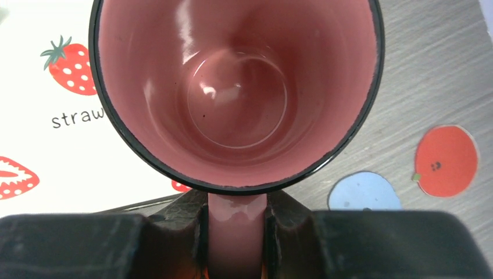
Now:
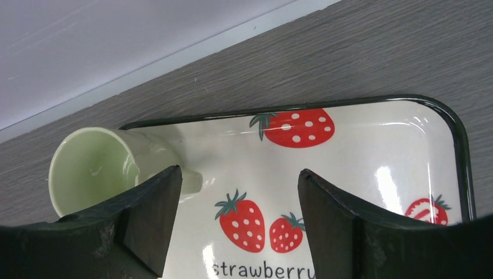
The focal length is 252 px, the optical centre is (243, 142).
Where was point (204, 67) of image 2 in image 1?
out of view
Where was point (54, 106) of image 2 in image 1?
out of view
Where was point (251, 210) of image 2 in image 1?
[81, 53]
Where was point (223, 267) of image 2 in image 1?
[64, 117]
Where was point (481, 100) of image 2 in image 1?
out of view
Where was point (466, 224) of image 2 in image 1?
on the gripper
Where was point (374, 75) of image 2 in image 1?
out of view
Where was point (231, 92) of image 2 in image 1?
out of view
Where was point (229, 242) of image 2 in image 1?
[65, 91]
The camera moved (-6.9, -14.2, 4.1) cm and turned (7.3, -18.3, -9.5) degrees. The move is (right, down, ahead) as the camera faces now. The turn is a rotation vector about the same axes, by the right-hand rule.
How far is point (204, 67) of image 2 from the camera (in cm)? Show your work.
Same point in image 1: out of view, so can't triangulate
Depth by eye ≈ 28.0 cm
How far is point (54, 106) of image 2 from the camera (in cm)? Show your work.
Same point in image 1: out of view, so can't triangulate
Depth by eye ≈ 32.6 cm
